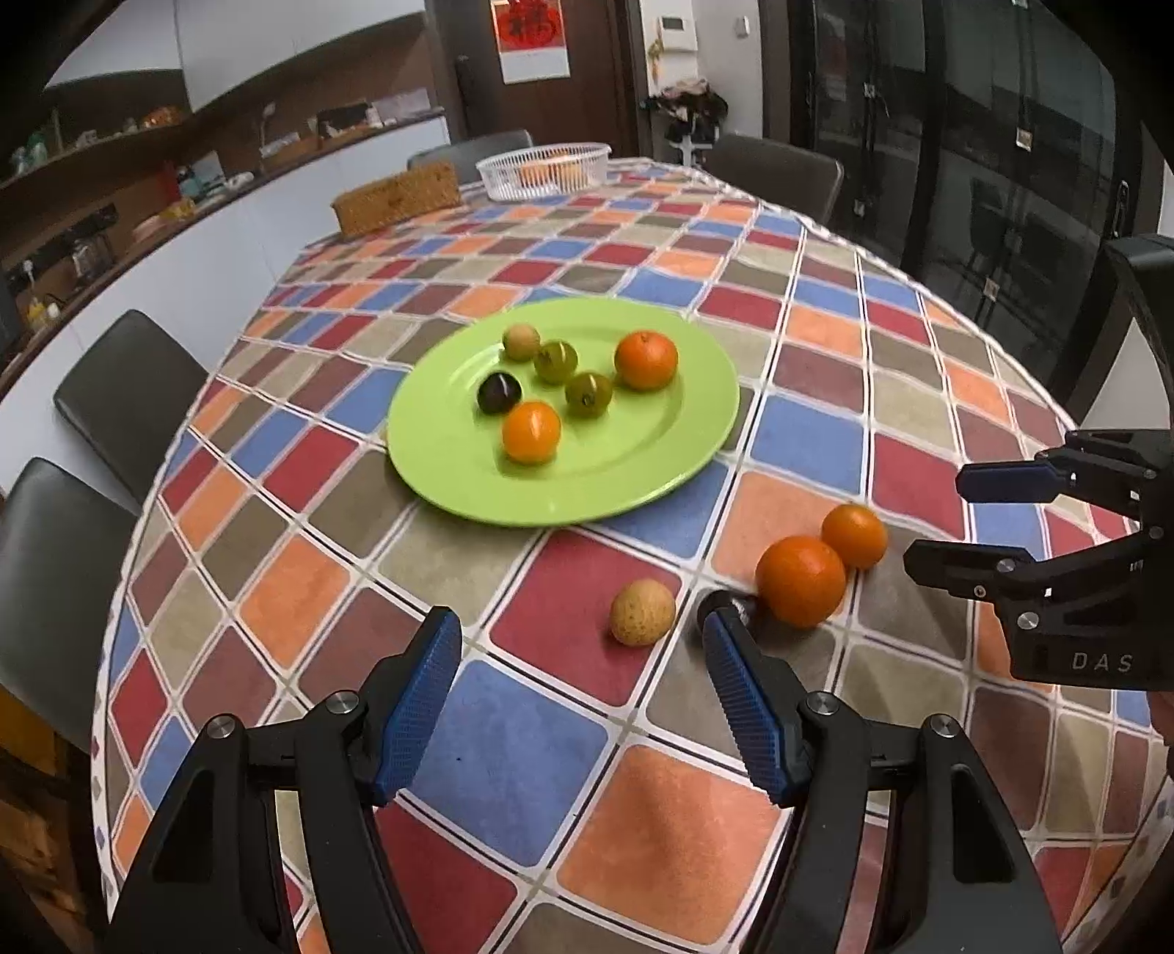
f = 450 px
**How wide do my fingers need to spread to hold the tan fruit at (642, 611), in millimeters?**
26

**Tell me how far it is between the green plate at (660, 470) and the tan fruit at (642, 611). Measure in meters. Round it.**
0.08

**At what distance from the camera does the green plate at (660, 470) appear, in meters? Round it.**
0.22

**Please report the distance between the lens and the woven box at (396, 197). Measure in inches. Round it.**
27

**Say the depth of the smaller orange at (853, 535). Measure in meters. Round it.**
0.18

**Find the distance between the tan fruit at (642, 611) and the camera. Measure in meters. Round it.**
0.17

